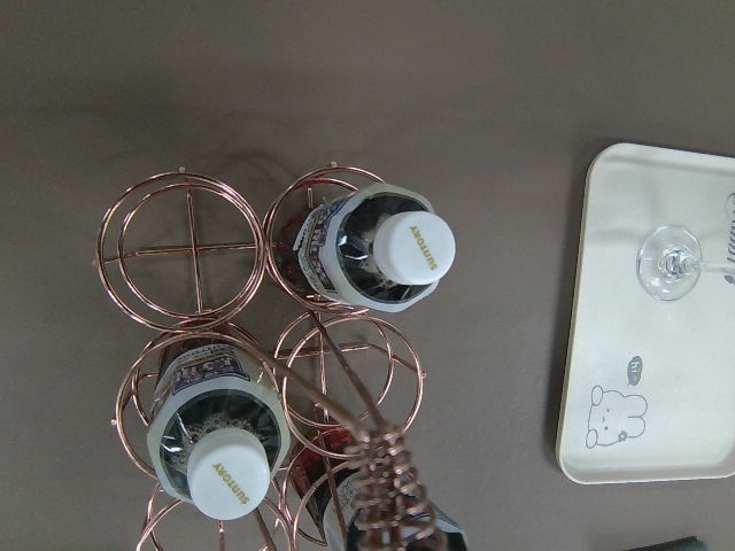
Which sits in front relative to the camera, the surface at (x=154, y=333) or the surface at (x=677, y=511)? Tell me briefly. The surface at (x=154, y=333), it seems.
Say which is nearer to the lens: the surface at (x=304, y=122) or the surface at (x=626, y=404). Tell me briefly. The surface at (x=304, y=122), it seems.
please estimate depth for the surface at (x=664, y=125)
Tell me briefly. Close to 477 millimetres.
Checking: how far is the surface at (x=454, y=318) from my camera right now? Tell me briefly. Close to 451 millimetres.
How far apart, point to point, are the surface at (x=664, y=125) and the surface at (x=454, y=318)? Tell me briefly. 258 millimetres or so.
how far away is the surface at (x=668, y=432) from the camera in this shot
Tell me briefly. 513 millimetres.
